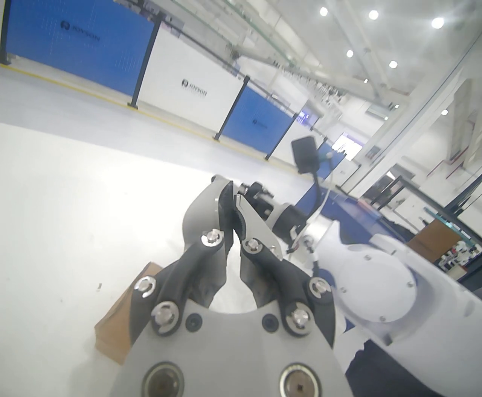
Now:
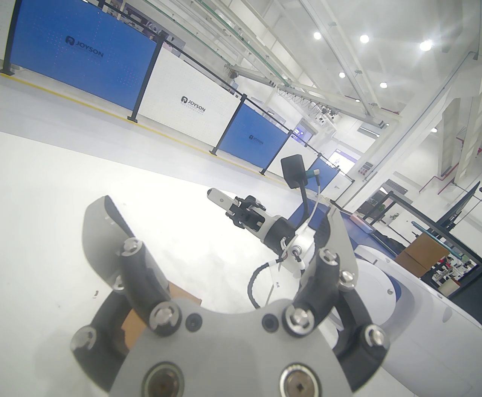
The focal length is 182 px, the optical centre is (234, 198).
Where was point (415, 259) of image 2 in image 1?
[426, 246]
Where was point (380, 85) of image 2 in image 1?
[390, 65]
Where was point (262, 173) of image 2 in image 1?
[266, 159]
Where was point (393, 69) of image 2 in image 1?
[403, 48]
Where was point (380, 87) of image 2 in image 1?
[390, 67]
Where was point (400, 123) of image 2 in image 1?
[409, 105]
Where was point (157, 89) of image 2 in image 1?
[156, 73]
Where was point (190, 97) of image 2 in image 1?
[191, 80]
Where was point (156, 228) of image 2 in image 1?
[160, 217]
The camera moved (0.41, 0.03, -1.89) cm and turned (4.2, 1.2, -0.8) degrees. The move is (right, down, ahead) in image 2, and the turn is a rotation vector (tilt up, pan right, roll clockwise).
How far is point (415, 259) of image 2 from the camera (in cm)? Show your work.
Same point in image 1: (426, 246)
Lens distortion: too large to triangulate
Depth by eye ≈ 52.0 cm
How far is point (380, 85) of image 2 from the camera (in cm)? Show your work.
Same point in image 1: (390, 65)
Lens distortion: too large to triangulate
Depth by eye ≈ 539.4 cm
